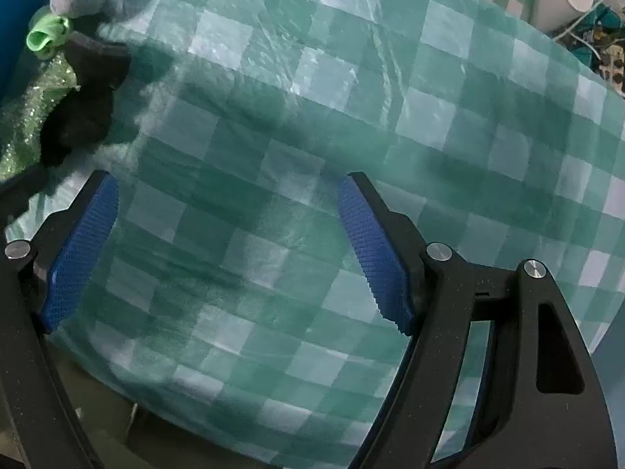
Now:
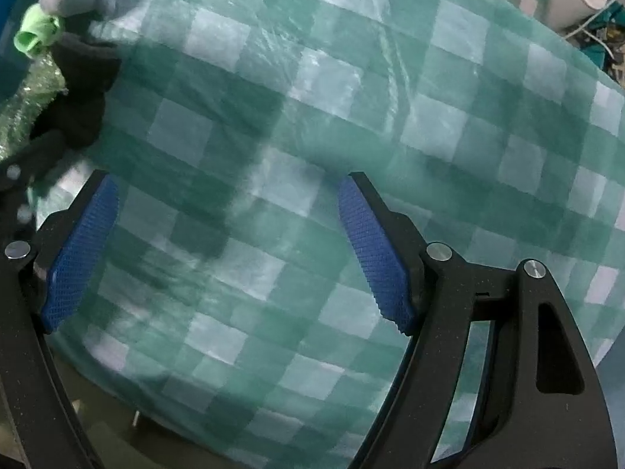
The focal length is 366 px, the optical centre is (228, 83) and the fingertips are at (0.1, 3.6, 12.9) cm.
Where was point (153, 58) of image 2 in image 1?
[160, 57]
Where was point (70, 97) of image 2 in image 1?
[82, 92]
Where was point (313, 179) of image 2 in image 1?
[313, 169]
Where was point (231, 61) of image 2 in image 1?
[234, 60]
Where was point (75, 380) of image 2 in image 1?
[79, 381]
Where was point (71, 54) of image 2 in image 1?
[82, 50]
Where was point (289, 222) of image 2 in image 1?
[293, 211]
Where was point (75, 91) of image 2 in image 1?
[87, 87]
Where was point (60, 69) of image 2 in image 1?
[72, 66]
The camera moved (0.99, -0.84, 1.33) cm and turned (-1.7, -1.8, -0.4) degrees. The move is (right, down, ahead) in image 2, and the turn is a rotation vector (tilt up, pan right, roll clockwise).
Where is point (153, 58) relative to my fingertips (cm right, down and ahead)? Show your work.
Match in image 1: (160, 57)
Lens distortion: small
Corrected for the turn = (160, 57) rotated by (1.7, 1.8, 0.4) degrees = (172, 46)
Disparity in x = 172 - 153 = 19 px
Pixels from centre = 172 - 228 = -56 px
Depth = (focal length · move right - pixels from centre · move ahead) / disparity = (366 · 0.99 - (-56) · 1.33) / 19 = (362.34 - (-74.48)) / 19 = 436.82 / 19 = 23.0 cm
Right of the camera = (x - centre x) · depth / focal length = (153 - 228) · 23.0 / 366 = -4.7 cm
Down from the camera = (y - centre y) · depth / focal length = (58 - 83) · 23.0 / 366 = -1.6 cm
Offset = (right, down, depth) - fingertips = (-4.7, -1.6, 23.0) - (0.1, 3.6, 12.9) = (-4.8, -5.2, 10.1) cm
If I closed now, would that point be between the fingertips? no
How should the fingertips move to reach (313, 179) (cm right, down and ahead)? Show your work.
Match in image 1: (313, 169)
Lens distortion: small
Corrected for the turn = (313, 169) rotated by (1.7, 1.8, 0.4) degrees = (324, 159)
Disparity in y = 159 - 179 = -20 px
Pixels from centre = 159 - 83 = 76 px
Depth = (focal length · move down - pixels from centre · move ahead) / disparity = (366 · (-0.84) - 76 · 1.33) / (-20) = (-307.44 - 101.08) / (-20) = -408.52 / (-20) = 20.4 cm
Right of the camera ≈ 5.0 cm
Down from the camera ≈ 5.6 cm
Offset = (right, down, depth) - fingertips = (5.0, 5.6, 20.4) - (0.1, 3.6, 12.9) = (4.9, 2.0, 7.5) cm
If I closed now, would that point be between the fingertips? no
